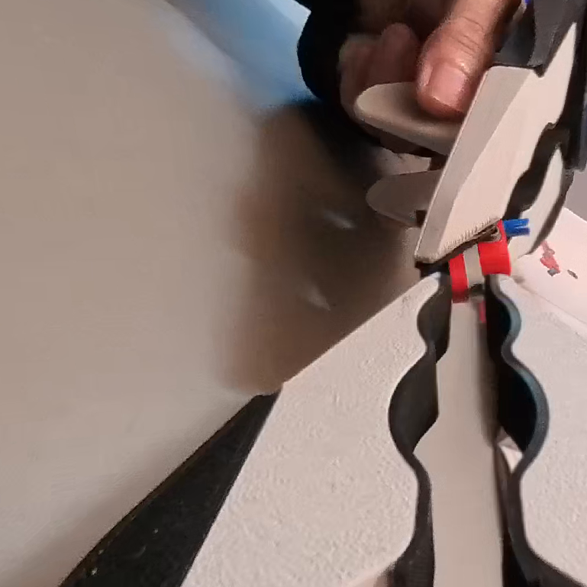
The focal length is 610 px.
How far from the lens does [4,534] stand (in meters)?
0.142

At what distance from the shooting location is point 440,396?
21.9 cm

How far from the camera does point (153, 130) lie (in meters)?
0.227

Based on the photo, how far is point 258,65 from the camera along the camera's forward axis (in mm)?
276

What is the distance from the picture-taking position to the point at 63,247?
18.7 cm

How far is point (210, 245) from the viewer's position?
209 mm

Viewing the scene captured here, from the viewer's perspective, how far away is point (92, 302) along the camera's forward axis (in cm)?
18.1

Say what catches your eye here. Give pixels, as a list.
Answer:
- red beam (462, 275)

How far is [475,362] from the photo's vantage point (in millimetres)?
238

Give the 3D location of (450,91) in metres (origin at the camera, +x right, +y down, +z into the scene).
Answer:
(0.048, -0.058, 0.178)
